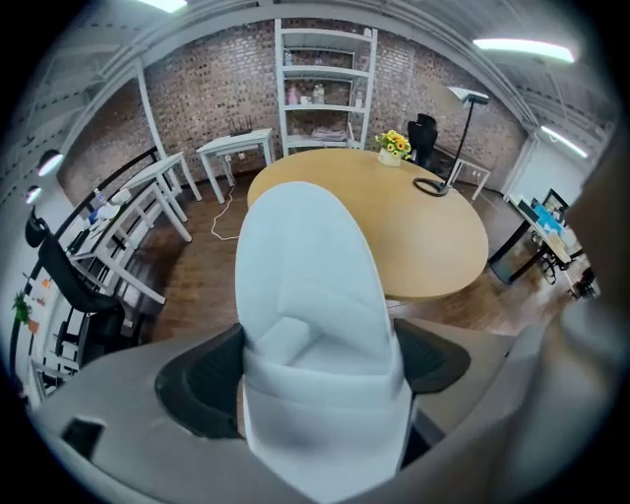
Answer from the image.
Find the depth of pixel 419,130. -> 1500 mm.
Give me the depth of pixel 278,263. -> 136 mm.
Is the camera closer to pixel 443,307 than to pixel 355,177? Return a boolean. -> False
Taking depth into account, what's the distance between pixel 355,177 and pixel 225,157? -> 2709 mm.
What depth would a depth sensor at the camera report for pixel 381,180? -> 599 mm.
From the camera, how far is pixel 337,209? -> 147 mm.
